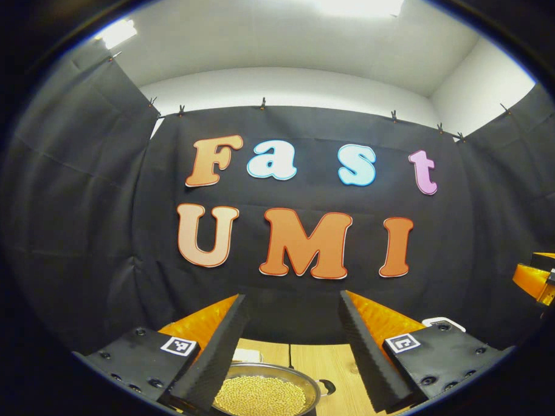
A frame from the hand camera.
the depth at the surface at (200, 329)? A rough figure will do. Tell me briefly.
I'd estimate 8 cm.
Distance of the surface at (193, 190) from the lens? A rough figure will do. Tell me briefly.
Depth: 86 cm.
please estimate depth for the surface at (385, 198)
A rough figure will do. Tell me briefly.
About 74 cm.
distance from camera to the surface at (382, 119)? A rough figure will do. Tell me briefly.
Somewhere near 78 cm.
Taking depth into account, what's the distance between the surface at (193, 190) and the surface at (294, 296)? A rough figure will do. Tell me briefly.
It's about 71 cm.
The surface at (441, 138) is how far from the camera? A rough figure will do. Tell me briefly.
The camera is 72 cm from the surface at (441, 138).
